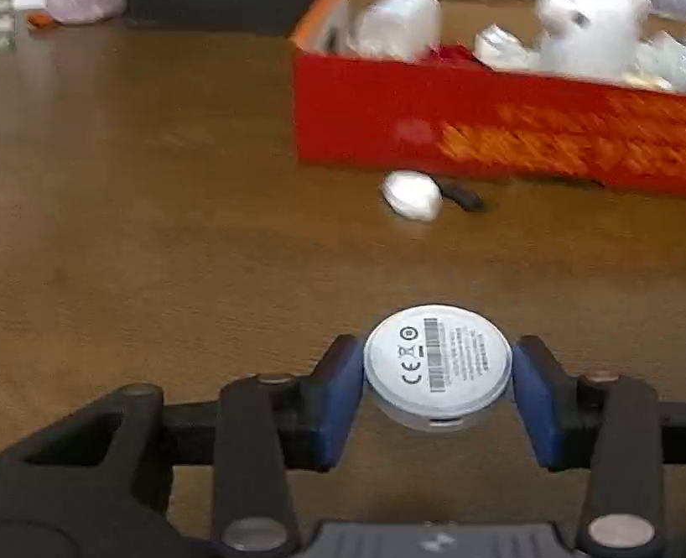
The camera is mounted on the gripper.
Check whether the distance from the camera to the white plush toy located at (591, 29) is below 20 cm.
No.
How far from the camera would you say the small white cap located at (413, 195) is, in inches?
12.7 in.
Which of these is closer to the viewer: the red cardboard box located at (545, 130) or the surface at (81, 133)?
The red cardboard box located at (545, 130).
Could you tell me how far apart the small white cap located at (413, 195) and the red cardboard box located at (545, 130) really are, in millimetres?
85 mm.
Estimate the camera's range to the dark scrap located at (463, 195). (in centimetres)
33.2 cm.
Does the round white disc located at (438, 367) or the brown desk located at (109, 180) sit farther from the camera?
The brown desk.
